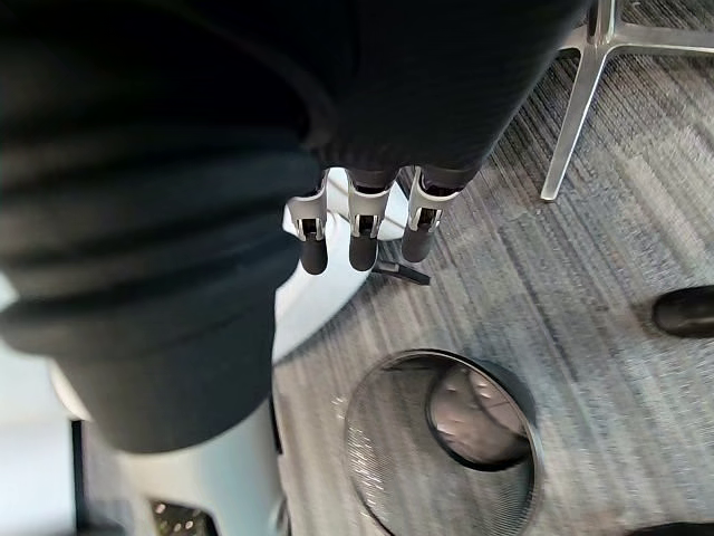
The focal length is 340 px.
**Question:** From where the camera is, is the bin at pixel 447,446 the more distant one compared to the surface at 160,217? Format: JSON
**Answer:** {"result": true}

**Question:** camera to the surface at 195,496 distance pls
I need it in cm. Format: JSON
**Answer:** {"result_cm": 6.4}

**Question:** how far behind the surface at 142,346, depth-wise, is the surface at 663,84? I need it in cm. Format: JSON
**Answer:** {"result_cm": 40.6}

**Question:** What's the 3D distance the bin at pixel 447,446 to the surface at 239,458? I need it in cm. Format: JSON
**Answer:** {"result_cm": 57.1}

**Question:** In this picture, how far from the camera is the surface at 702,209? I need it in cm. Format: JSON
**Answer:** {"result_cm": 43.4}

**Question:** How much is the distance from the surface at 451,267 to the surface at 702,209? I need it in cm. Format: JSON
**Answer:** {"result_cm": 34.4}

**Question:** Between the surface at 451,267 and the surface at 239,458, which is further from where the shot was taken? Format: JSON
**Answer:** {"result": "surface at 451,267"}

